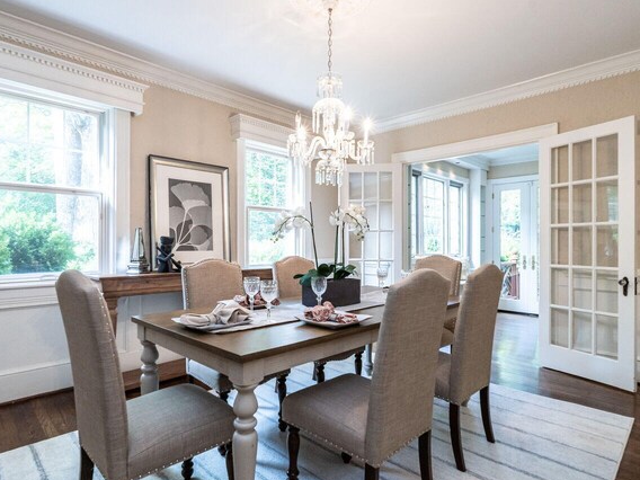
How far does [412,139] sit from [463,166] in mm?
2314

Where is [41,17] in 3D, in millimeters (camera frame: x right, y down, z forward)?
(-1877, -1497, 2557)

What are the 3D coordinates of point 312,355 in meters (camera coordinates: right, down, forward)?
(-0.03, 0.49, 1.64)

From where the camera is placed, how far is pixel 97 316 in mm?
1226

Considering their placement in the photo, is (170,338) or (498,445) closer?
(170,338)

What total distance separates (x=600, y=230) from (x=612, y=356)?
102 cm

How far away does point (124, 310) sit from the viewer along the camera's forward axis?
319 centimetres

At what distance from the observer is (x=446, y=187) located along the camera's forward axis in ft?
21.1

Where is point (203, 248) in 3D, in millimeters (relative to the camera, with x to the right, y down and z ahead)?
(-1100, 78, 3637)

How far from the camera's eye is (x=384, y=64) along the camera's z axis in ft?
10.7

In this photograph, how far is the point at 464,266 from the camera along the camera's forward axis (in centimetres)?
615

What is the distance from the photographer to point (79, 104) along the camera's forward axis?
9.94 feet

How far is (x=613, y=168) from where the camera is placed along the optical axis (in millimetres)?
3156

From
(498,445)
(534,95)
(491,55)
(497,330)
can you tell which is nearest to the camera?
(498,445)

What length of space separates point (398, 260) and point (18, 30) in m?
4.00

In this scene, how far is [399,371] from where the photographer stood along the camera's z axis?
1447 mm

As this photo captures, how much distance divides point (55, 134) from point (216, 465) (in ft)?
8.74

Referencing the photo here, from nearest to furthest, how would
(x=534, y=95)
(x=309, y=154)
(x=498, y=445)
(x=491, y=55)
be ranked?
(x=498, y=445) → (x=309, y=154) → (x=491, y=55) → (x=534, y=95)

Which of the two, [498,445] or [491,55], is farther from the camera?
[491,55]

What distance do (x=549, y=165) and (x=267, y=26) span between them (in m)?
2.73

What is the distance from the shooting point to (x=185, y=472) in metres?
1.86

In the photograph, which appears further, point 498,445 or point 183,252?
point 183,252

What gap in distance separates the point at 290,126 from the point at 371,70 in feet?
4.53
